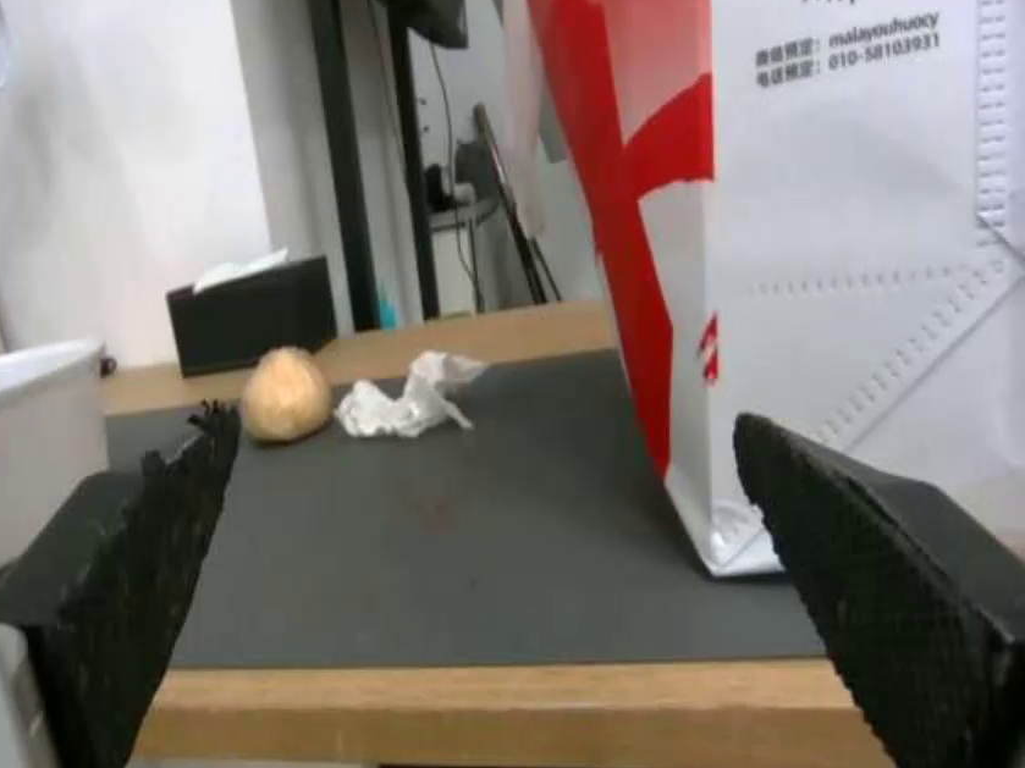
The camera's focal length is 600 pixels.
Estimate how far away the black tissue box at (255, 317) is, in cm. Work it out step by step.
Physical span ≈ 23.1 cm
Edge pixels: (175, 336), (331, 300)
Apparent span = √((331 - 175)² + (336 - 300)²) = 160 px
Depth = focal length × physical span / apparent span = 600 × 23.1 / 160 = 86.6 cm
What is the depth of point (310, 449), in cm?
50.9
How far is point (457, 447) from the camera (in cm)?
46.0
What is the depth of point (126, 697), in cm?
8.4
